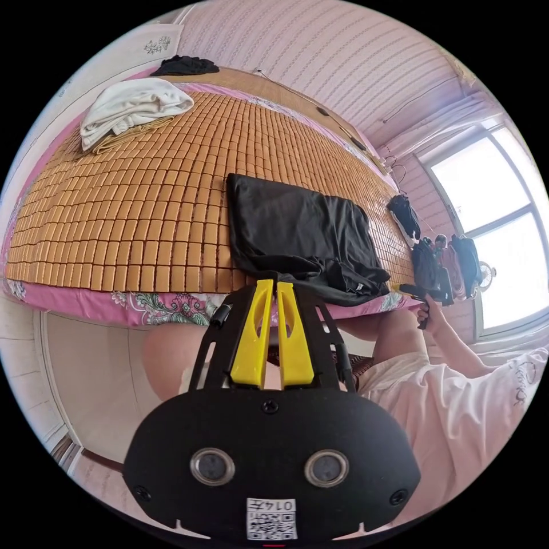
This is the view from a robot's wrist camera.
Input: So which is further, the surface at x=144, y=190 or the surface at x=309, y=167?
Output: The surface at x=309, y=167.
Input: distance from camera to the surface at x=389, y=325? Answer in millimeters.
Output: About 571 mm.
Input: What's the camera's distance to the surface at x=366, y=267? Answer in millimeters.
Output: About 473 mm.
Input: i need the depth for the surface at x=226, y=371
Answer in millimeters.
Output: About 61 mm.
